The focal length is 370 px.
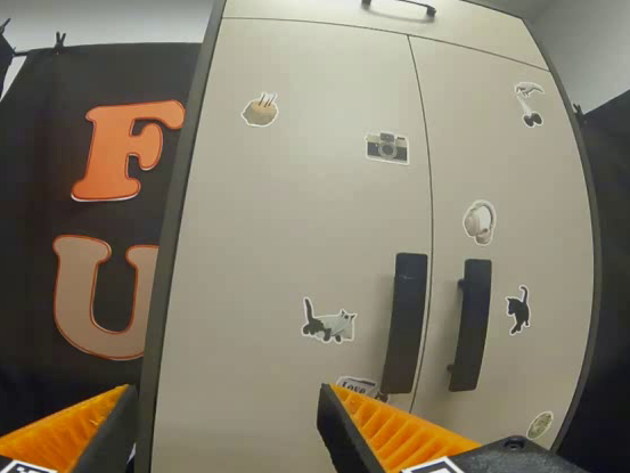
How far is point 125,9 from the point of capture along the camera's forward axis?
3.727 ft

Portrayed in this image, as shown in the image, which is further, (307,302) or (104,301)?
(104,301)

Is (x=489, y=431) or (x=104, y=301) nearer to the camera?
(x=489, y=431)

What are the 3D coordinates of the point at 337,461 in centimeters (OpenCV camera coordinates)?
(1.4, 9.5, 11.3)

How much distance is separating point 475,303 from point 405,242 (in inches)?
3.71

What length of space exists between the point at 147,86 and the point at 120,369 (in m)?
0.820

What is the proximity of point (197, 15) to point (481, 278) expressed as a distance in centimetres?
151.5

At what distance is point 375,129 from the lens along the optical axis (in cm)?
36.4

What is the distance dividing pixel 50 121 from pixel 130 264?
0.512 m

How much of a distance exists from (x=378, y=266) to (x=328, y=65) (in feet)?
0.851

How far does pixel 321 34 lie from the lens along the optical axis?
39.4 cm

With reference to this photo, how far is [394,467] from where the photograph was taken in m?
0.088

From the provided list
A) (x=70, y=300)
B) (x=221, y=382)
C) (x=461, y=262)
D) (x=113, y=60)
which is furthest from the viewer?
(x=113, y=60)

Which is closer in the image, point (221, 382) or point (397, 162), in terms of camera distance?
point (221, 382)

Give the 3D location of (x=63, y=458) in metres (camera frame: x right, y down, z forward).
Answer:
(-0.068, 0.079, 0.069)

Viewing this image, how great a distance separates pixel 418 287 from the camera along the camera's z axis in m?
0.302

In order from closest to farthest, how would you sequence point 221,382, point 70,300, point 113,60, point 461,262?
1. point 221,382
2. point 461,262
3. point 70,300
4. point 113,60

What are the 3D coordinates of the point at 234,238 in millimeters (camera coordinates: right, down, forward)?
(-72, 3, 321)

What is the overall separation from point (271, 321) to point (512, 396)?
11.08 inches

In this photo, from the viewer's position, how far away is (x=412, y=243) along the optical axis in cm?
33.9

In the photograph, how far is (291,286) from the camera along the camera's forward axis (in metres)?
0.318

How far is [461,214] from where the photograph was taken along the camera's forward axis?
0.352 meters

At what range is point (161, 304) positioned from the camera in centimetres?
29.9
